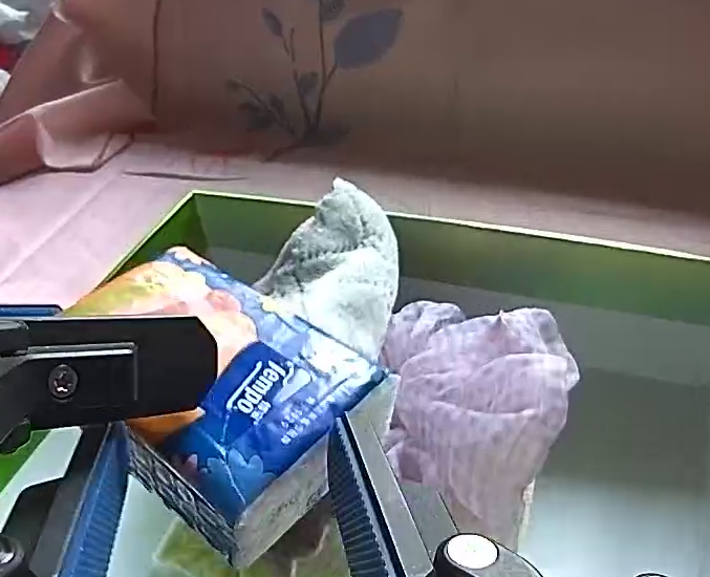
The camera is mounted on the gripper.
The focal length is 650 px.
- Now find how far pixel column 337, row 89 is from pixel column 316, row 289.
A. 214 mm
B. 324 mm
C. 492 mm
D. 141 mm
- B. 324 mm
- Now find how far pixel column 89, row 521 is from pixel column 238, row 187.
A. 571 mm
B. 386 mm
- B. 386 mm
- Now find how far pixel column 79, row 289 is from pixel column 286, row 101.
A. 252 mm
B. 356 mm
C. 178 mm
- A. 252 mm
